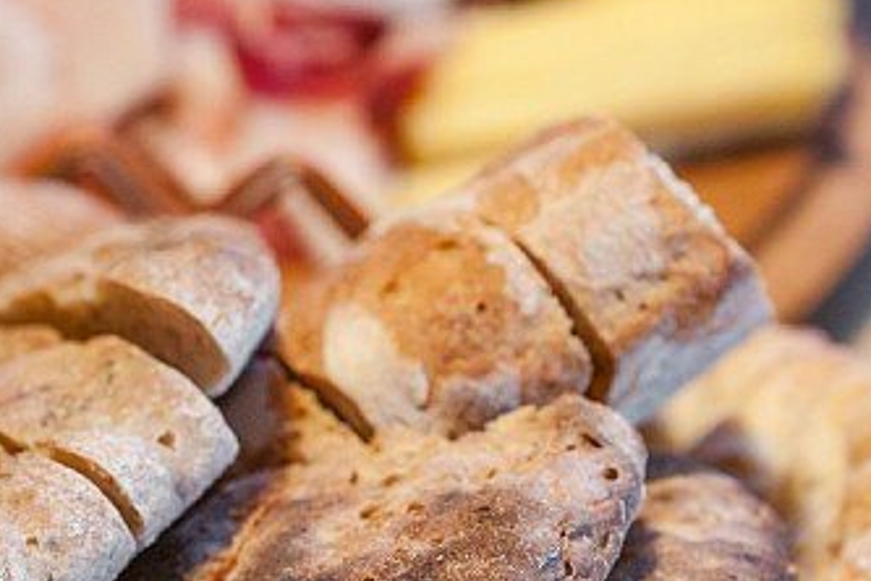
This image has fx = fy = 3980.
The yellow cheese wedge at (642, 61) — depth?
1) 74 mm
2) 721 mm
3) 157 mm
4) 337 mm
2
